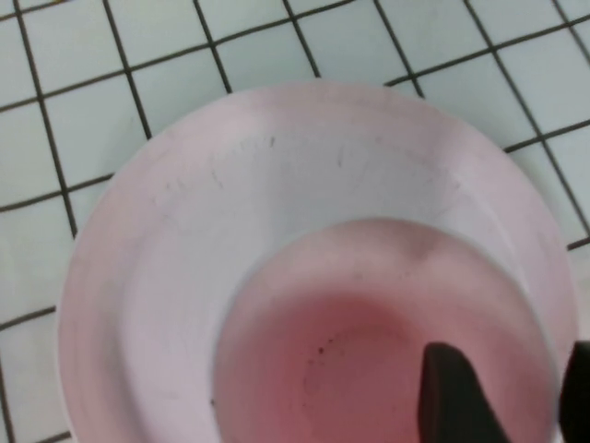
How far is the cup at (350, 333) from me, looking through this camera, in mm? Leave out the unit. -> 240
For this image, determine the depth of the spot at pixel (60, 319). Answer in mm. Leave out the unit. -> 244
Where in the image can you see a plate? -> (231, 185)
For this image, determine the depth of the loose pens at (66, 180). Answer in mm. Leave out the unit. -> not in the image
